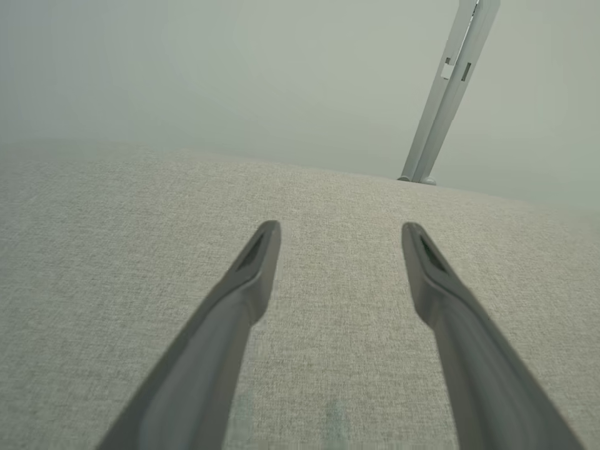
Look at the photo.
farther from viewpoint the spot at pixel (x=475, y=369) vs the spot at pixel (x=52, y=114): The spot at pixel (x=52, y=114).
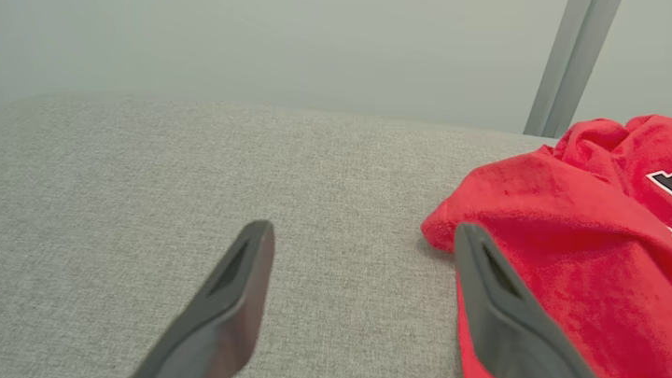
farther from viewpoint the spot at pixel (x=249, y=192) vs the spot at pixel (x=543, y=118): The spot at pixel (x=543, y=118).
